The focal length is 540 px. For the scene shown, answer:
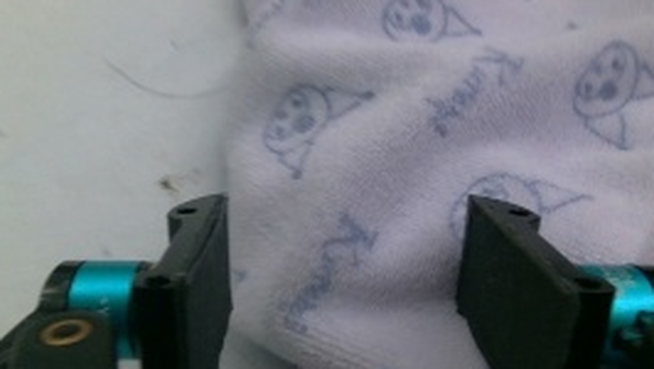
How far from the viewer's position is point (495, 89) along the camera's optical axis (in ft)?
0.478

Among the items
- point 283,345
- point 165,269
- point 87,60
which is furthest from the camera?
point 87,60

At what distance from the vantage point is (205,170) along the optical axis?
16.5cm

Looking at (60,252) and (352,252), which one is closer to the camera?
(352,252)

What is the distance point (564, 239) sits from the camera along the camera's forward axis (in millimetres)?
119

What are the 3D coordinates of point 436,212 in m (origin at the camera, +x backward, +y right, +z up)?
(-0.126, 0.025, -0.007)

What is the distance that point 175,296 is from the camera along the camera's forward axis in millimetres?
72

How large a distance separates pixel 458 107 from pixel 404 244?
42 millimetres

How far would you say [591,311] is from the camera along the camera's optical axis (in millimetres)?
72

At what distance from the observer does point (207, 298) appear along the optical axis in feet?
0.275

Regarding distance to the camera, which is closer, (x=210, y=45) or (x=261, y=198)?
(x=261, y=198)

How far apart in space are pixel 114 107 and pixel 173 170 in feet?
0.108

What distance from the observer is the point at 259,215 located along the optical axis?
127mm

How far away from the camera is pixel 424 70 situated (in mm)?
146

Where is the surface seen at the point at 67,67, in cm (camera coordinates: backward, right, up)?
(-18.0, -9.0, 4.0)

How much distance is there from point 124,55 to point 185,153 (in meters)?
0.048

